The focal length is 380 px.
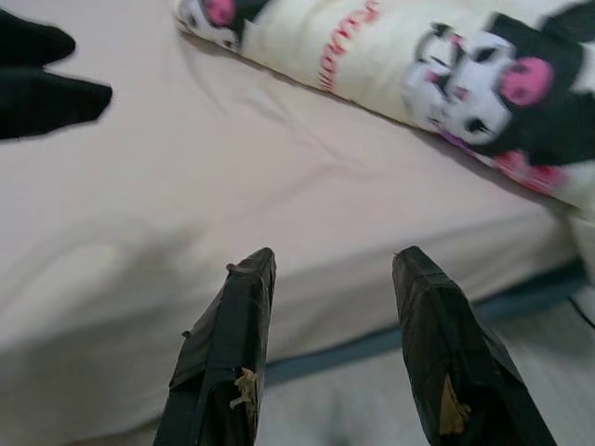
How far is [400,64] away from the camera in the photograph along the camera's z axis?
1.398ft

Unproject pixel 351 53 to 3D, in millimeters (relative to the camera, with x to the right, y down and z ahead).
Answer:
(68, -203, 457)

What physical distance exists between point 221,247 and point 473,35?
1.155ft

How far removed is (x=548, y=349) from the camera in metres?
0.776

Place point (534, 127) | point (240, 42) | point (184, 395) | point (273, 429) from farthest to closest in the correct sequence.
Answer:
point (273, 429)
point (240, 42)
point (534, 127)
point (184, 395)

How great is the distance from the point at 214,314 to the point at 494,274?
18.46 inches

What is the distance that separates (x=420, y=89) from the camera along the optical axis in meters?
0.417

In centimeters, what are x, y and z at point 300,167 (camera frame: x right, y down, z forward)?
(0.5, -6.3, 45.6)

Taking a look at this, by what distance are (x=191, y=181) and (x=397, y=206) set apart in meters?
0.247

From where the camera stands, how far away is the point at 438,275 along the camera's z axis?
0.085 meters

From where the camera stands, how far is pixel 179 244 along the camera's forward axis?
1.365ft

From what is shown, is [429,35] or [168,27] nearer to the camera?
[429,35]

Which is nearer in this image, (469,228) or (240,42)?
(469,228)

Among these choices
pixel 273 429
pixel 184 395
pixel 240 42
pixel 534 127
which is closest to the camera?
pixel 184 395

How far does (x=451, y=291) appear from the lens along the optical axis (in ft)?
0.258

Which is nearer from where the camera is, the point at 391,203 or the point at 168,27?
the point at 391,203

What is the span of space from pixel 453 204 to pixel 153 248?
1.097 ft

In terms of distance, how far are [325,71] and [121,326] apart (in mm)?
394

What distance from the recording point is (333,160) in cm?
45.7

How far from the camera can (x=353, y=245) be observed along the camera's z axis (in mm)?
400

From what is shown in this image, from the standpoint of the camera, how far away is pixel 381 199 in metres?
0.422

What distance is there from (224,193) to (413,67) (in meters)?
0.259

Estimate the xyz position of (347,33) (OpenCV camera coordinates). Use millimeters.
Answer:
(62, -227, 457)
